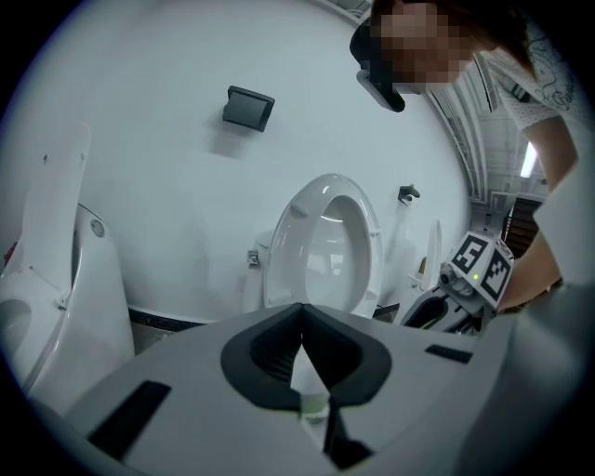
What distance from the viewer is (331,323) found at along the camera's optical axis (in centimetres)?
7.1

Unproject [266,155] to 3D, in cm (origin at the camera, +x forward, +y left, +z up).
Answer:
(51.0, 12.3, 33.0)

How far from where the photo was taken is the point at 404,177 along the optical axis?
84.7 cm

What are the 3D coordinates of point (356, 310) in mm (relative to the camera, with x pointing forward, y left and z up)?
(371, -176, -214)

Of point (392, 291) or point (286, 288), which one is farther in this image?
point (392, 291)

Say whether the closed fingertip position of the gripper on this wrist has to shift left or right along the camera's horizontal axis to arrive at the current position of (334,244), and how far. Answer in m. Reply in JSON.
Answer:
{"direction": "right", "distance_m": 0.098}

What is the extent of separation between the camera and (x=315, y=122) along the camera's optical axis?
21.27 inches

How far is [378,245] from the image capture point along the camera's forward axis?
1.325 ft

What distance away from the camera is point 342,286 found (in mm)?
394

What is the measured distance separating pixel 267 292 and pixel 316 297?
15.9 centimetres

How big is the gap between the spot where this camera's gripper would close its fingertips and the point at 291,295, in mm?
184

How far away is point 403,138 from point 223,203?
1280 mm

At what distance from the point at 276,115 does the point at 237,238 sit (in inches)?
21.48

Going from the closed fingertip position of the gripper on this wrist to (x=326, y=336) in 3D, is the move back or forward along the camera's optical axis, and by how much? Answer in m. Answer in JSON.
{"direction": "back", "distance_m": 0.041}

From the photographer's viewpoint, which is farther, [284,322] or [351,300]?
[351,300]

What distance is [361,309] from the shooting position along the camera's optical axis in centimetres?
37.7

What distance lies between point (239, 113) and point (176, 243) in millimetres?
534

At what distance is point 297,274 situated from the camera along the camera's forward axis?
285 millimetres

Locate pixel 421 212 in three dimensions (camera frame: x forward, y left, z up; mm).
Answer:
(1041, -1154, 235)

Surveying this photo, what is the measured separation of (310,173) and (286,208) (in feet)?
1.233

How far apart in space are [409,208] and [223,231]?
128.7 cm

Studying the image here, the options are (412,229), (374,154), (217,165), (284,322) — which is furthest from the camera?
(412,229)

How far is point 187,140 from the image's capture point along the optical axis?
0.389m

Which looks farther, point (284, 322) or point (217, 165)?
point (217, 165)

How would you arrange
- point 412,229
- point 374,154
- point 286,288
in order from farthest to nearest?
point 412,229
point 374,154
point 286,288

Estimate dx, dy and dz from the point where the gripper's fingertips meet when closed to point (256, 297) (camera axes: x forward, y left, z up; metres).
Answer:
(0.200, 0.104, -0.087)

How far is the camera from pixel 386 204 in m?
0.819
